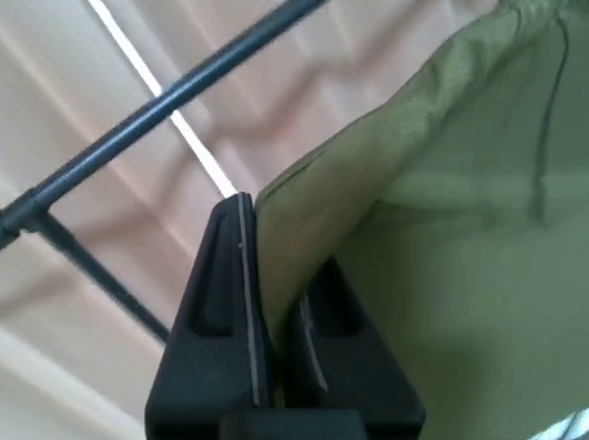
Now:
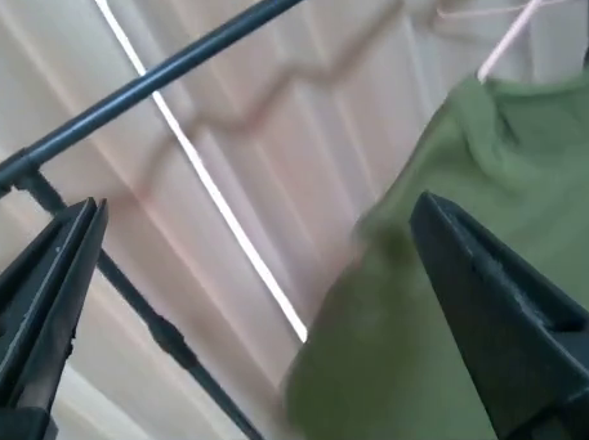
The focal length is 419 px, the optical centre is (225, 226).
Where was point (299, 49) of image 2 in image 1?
[324, 44]
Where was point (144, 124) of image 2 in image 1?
[161, 143]
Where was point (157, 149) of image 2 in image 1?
[175, 167]
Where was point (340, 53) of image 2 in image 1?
[370, 43]
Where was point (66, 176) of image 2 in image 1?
[80, 203]
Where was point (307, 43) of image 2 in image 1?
[332, 36]
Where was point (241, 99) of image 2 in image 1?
[262, 104]
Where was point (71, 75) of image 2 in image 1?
[77, 95]
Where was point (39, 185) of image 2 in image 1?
[50, 227]
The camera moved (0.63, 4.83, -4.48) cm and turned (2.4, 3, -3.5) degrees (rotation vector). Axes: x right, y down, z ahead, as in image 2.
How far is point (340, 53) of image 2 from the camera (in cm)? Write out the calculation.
Same point in image 1: (370, 43)
Lens distortion: small
Corrected for the turn = (370, 43) rotated by (-2.4, -3, 3.5) degrees = (354, 75)
Disparity in y = 75 - 53 = 22 px
Pixels from centre = 75 - 226 = -151 px
Depth = (focal length * move down - pixels from centre * move ahead) / disparity = (419 * 4.83 - (-151) * (-4.48)) / 22 = (2023.77 - 676.48) / 22 = 1347.29 / 22 = 61.2 cm
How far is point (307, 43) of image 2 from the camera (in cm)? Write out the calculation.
Same point in image 1: (332, 36)
Lens distortion: small
Corrected for the turn = (332, 36) rotated by (-2.4, -3, 3.5) degrees = (318, 65)
Disparity in y = 65 - 43 = 22 px
Pixels from centre = 65 - 226 = -161 px
Depth = (focal length * move down - pixels from centre * move ahead) / disparity = (419 * 4.83 - (-161) * (-4.48)) / 22 = (2023.77 - 721.28) / 22 = 1302.49 / 22 = 59.2 cm
